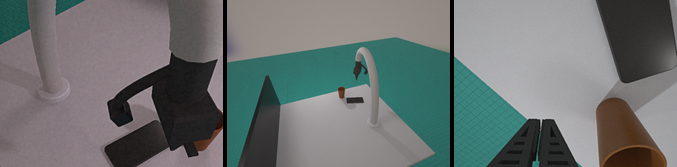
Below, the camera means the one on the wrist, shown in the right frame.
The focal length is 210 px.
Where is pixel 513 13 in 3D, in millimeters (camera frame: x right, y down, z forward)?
(-62, -84, 244)

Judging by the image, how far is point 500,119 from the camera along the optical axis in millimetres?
1419

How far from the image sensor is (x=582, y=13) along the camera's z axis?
0.809 ft

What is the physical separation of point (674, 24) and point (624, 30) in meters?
0.064

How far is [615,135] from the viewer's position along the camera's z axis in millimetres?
239

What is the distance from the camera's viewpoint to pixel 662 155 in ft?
0.746

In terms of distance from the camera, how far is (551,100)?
31.0 centimetres

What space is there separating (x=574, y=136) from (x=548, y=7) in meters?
0.206

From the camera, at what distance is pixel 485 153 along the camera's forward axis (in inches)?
62.19

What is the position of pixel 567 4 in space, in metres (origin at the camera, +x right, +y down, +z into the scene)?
(0.003, -0.093, 0.241)

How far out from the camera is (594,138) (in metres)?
0.350

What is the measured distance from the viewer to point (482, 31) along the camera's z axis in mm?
254

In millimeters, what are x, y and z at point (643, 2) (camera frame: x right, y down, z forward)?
(87, -91, 234)

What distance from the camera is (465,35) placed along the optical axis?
0.843 ft
